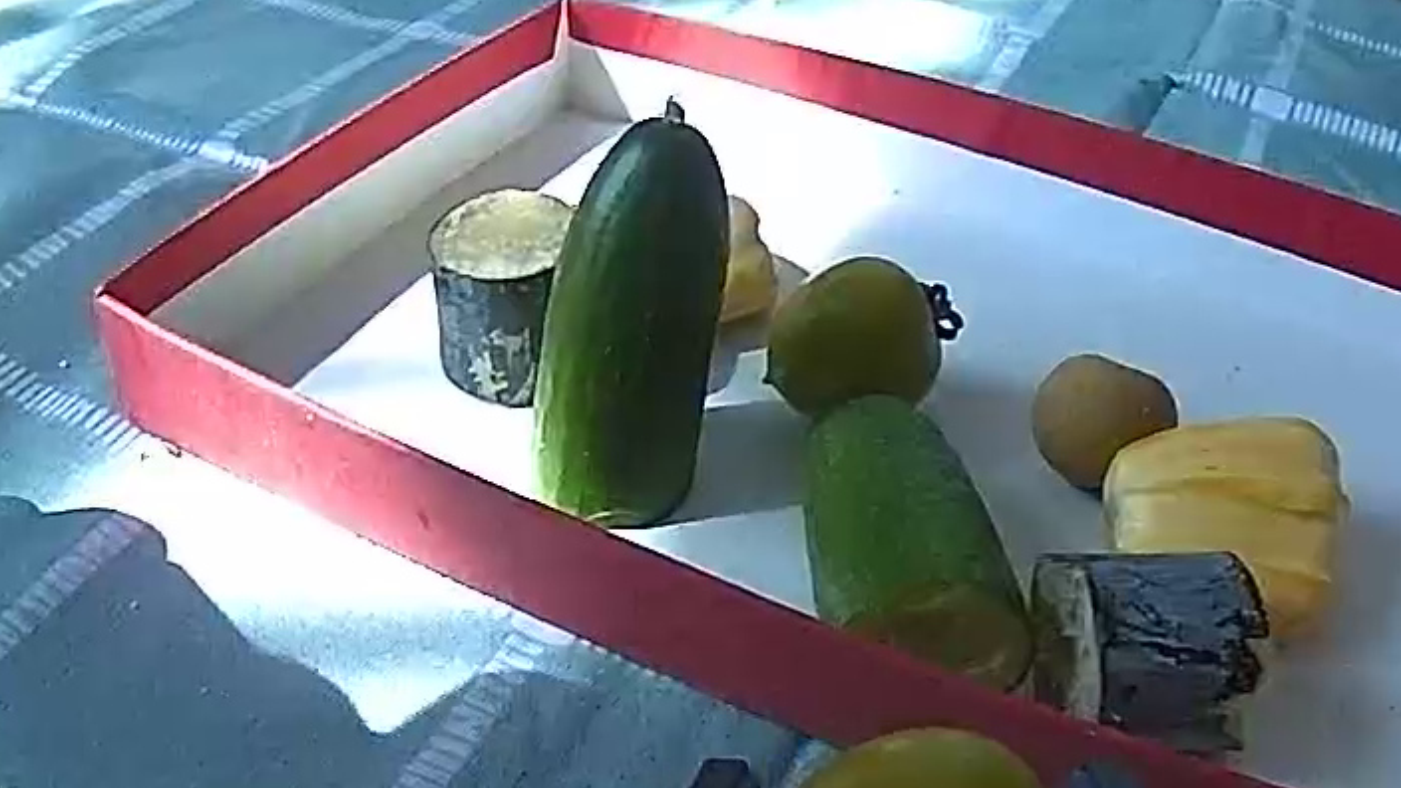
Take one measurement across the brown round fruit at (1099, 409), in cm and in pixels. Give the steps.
Real size ≈ 2.7 cm
Endpoints: (1043, 458), (1143, 373)
Apparent size = √((1143 − 1043)² + (458 − 373)²) = 131 px
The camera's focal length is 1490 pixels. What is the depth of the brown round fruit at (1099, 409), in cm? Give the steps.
Distance = focal length × real size / apparent size = 1490 × 2.7 / 131 = 30.7 cm
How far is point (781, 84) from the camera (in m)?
0.403
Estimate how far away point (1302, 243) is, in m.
0.369
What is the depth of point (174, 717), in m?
0.236
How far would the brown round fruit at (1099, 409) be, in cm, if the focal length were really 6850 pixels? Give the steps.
Distance = focal length × real size / apparent size = 6850 × 2.7 / 131 = 141.2 cm
